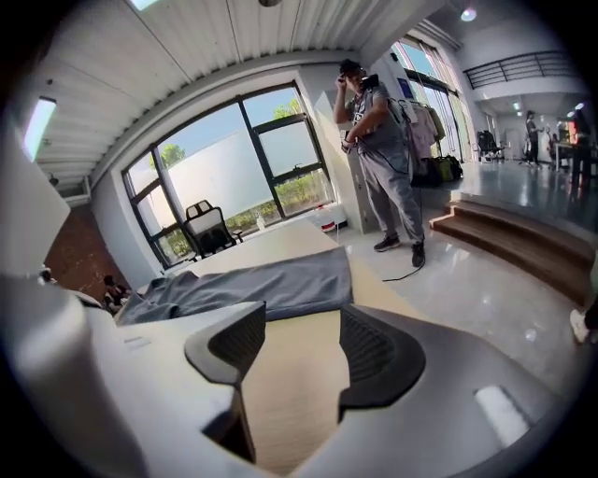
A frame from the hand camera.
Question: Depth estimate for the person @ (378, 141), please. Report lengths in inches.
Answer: 32.0 inches

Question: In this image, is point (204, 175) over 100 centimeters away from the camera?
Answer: yep

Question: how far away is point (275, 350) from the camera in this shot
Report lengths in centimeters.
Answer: 13.2 centimeters

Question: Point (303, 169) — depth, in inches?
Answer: 81.2 inches

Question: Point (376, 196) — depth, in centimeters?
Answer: 112.7 centimeters

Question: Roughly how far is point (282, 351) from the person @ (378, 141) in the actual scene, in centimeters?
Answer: 118.4 centimeters

